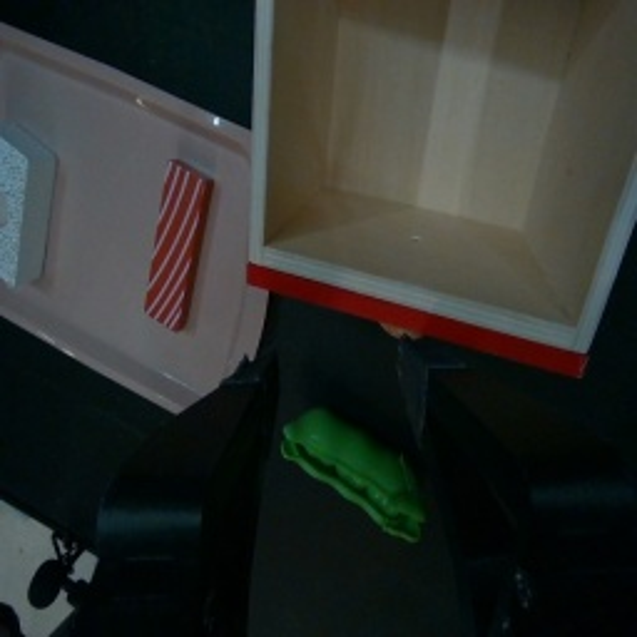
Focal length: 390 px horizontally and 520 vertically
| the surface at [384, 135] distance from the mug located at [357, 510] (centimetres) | mug not visible |
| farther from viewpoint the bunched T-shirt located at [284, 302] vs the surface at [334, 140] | can't see any bunched T-shirt |
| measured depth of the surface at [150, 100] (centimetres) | 16.4 |
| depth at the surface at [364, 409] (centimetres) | 18.9 |
